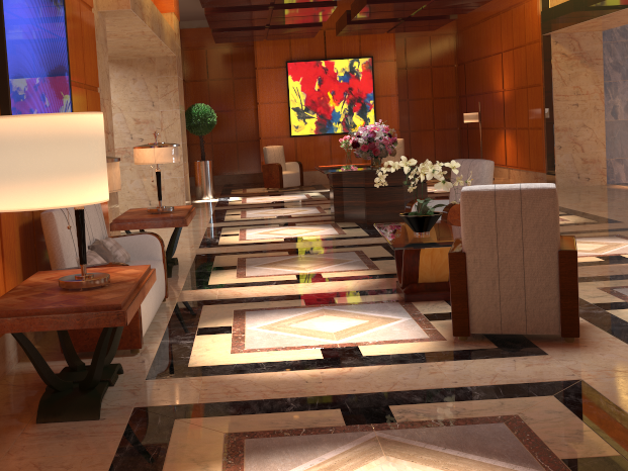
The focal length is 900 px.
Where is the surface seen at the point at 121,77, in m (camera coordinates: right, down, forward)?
(-3.38, -2.78, 15.50)

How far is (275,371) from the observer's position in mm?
5118

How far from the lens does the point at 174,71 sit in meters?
15.6

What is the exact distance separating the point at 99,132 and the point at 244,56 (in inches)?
827

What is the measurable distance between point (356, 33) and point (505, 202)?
14.5 meters

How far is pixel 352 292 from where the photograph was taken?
7366mm

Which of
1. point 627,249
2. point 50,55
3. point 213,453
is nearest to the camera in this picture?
point 213,453

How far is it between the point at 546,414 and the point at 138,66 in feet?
41.4

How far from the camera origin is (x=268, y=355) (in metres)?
5.48

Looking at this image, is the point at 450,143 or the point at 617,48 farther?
the point at 450,143

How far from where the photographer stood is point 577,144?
16254mm

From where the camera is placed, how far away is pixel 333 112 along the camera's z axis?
20.5 meters

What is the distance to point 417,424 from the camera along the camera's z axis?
415 centimetres

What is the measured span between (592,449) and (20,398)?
114 inches

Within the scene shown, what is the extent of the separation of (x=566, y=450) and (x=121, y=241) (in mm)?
4361

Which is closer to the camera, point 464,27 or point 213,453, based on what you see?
point 213,453

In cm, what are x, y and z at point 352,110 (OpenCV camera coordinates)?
(88, -286, 2050)

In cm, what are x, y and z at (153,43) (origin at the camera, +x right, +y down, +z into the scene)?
(-241, -288, 1323)

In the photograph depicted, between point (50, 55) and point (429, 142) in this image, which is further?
point (429, 142)

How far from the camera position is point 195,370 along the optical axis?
205 inches

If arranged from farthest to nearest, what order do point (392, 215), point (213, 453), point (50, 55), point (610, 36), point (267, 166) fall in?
point (267, 166)
point (610, 36)
point (392, 215)
point (50, 55)
point (213, 453)

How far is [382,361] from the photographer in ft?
17.2

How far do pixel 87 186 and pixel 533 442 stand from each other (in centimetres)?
264
